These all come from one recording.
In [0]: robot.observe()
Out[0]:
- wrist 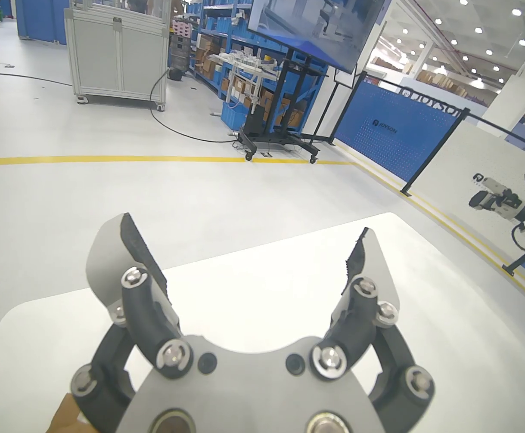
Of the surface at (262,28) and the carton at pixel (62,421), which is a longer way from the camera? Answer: surface at (262,28)
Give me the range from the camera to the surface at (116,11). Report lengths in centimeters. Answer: 171.6
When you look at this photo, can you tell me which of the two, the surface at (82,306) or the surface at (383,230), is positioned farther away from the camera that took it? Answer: surface at (383,230)
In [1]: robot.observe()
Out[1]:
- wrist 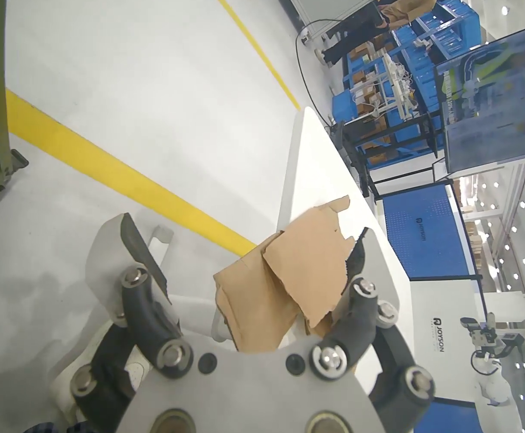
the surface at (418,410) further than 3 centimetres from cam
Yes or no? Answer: yes
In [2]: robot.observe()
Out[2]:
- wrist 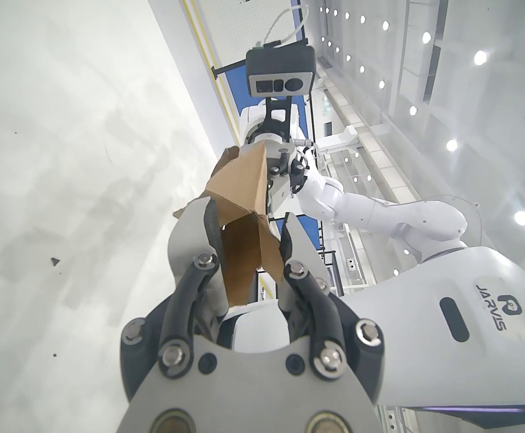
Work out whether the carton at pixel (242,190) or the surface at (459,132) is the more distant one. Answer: surface at (459,132)
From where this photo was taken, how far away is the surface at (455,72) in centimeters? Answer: 337.1
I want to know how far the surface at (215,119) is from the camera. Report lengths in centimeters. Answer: 243.9
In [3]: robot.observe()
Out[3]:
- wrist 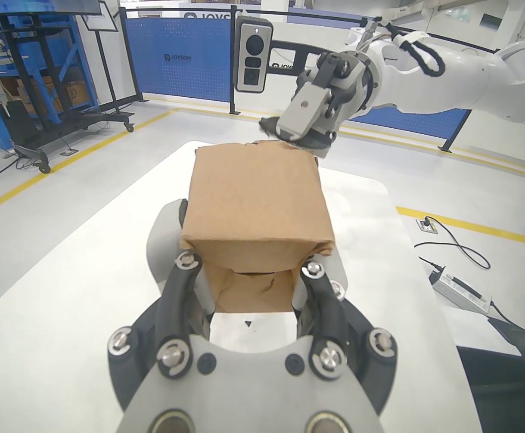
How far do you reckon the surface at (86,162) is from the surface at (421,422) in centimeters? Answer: 225.3
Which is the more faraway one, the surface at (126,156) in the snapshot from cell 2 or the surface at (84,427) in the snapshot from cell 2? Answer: surface at (126,156) in the snapshot from cell 2
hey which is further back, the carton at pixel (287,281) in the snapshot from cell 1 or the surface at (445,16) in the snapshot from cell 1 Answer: surface at (445,16) in the snapshot from cell 1
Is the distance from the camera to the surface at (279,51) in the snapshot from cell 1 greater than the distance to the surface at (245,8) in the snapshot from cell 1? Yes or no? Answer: yes
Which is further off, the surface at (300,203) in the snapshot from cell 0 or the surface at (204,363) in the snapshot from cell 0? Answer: surface at (300,203) in the snapshot from cell 0
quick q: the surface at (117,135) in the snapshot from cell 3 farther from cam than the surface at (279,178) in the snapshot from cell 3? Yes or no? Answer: yes
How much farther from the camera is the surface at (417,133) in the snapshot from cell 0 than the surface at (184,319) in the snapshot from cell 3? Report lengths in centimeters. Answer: 259.3
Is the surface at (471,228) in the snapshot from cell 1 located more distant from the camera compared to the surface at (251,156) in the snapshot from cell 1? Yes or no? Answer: yes
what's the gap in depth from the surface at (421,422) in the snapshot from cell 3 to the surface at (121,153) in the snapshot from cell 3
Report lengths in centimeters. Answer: 157.8
